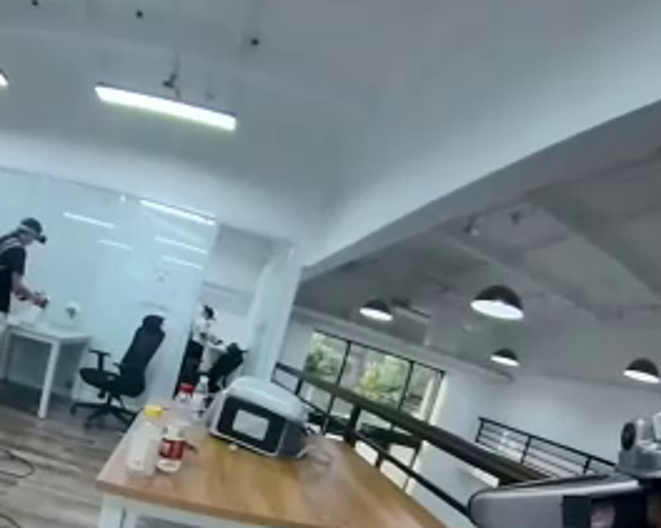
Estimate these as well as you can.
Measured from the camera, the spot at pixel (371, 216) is 3.03 m away.
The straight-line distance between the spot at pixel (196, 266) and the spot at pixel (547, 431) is 7.06 m.
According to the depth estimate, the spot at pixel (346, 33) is 3.14 m from the camera.
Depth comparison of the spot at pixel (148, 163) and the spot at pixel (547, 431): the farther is the spot at pixel (547, 431).
